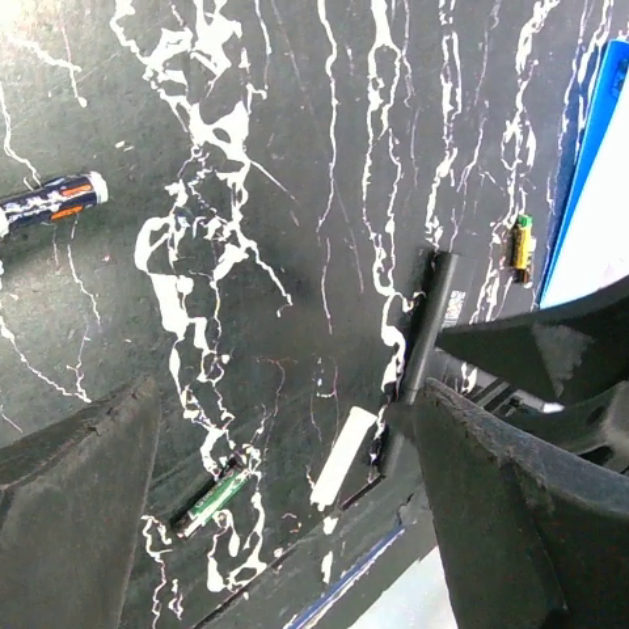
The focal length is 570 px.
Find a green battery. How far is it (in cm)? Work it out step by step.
Location: (236, 475)
Edges: (180, 536), (244, 467)
Size in pixels = √((244 − 180)² + (536 − 467)²) = 94 px
Physical size ≈ 4.3 cm
Depth = focal length × physical size / size in pixels = 570 × 4.3 / 94 = 26.1 cm
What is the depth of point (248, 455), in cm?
28.5
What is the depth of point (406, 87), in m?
0.288
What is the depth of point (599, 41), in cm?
44.3
